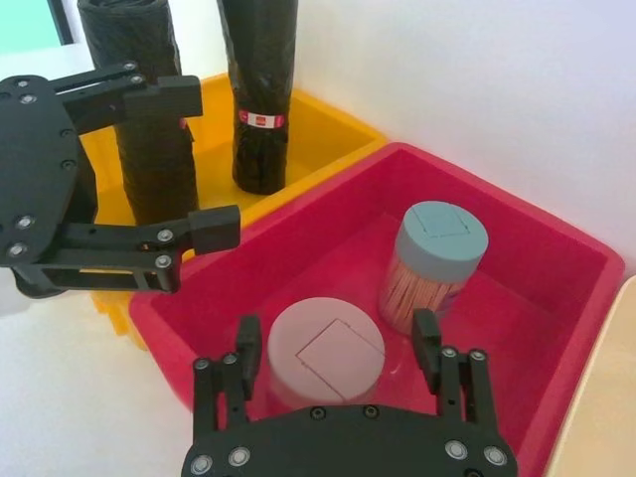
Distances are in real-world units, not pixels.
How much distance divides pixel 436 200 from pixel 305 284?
0.386 ft

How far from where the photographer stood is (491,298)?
28.3 cm

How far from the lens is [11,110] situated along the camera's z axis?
14.2 cm

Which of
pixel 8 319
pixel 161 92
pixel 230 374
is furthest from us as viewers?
pixel 8 319

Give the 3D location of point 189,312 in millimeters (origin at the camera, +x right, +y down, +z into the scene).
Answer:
(-70, 40, 209)

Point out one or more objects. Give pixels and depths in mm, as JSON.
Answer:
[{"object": "sticker", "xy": [260, 119], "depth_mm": 295}]

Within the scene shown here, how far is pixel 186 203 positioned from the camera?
28.8 centimetres

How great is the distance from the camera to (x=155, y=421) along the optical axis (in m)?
0.21

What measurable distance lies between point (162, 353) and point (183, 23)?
415 millimetres

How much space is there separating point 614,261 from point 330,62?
25.9 centimetres

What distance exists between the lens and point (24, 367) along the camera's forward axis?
22.5 cm

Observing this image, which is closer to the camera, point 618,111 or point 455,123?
point 618,111

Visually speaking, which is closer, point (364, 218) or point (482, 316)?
point (482, 316)

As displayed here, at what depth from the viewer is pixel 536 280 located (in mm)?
273

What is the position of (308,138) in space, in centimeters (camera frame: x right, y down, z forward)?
(-1.0, -9.2, 35.8)

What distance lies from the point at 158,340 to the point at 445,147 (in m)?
0.24

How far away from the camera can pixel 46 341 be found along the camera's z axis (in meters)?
0.23

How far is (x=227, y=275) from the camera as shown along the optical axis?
0.22m
